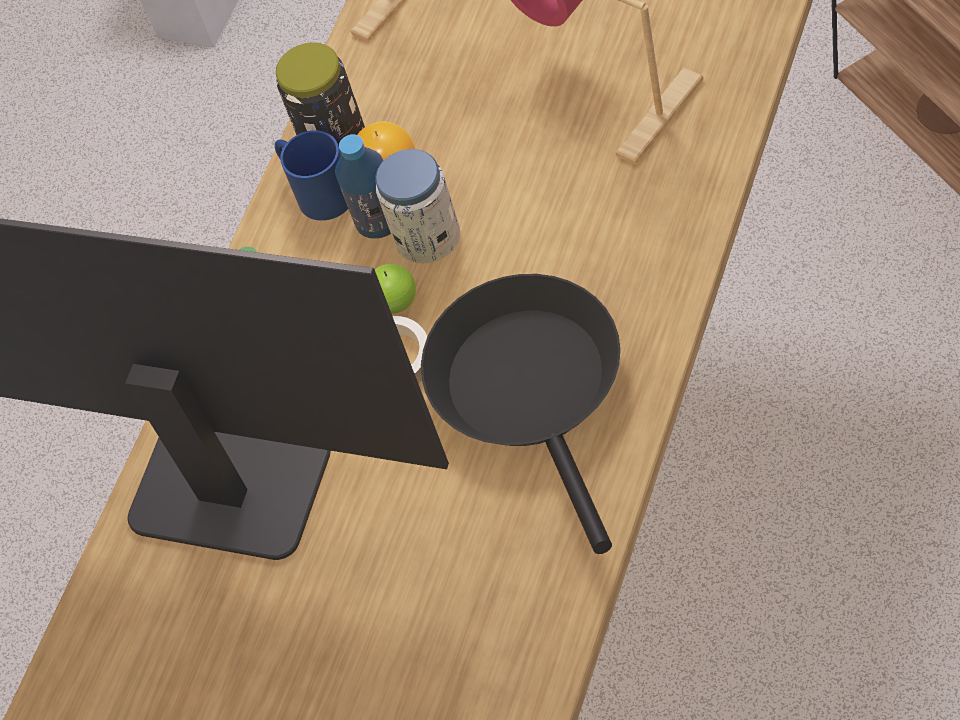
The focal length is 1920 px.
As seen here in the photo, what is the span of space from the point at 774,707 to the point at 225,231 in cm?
131.4

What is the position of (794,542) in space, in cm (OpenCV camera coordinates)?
(47.7, 27.7, 290.8)

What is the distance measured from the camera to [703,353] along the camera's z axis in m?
3.11

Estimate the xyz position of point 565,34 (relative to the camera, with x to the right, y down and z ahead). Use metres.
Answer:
(0.116, -0.440, 2.593)

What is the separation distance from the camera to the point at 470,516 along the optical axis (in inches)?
87.61

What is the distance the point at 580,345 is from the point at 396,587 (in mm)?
374

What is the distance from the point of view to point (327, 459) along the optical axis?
2.29 metres

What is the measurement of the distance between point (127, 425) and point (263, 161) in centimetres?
57.4

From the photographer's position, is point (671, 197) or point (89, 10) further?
point (89, 10)

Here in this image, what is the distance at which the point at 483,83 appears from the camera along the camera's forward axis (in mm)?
2572

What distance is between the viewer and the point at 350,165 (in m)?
2.36

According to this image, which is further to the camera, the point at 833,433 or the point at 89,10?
the point at 89,10

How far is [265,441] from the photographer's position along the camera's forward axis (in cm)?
231.7

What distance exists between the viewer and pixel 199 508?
2.28 metres

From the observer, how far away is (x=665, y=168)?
2444 millimetres

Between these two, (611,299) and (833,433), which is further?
(833,433)

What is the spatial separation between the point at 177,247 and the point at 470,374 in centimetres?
57.4

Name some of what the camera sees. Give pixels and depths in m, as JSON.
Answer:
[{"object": "pan", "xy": [525, 370], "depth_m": 2.314}, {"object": "mug", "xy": [313, 173], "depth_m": 2.523}]
